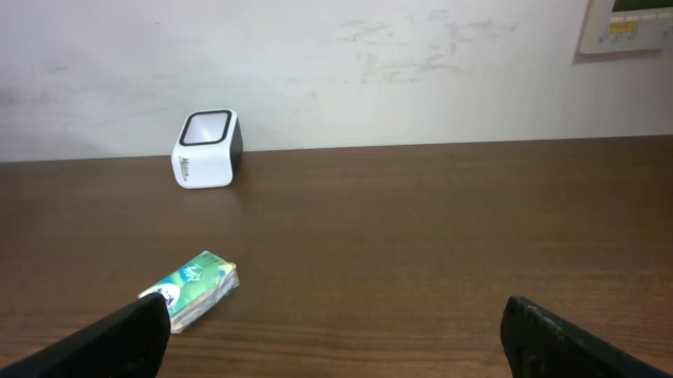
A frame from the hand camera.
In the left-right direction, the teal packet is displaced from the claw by 0.128 m left.
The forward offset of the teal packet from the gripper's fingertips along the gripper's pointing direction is 0.167 m.
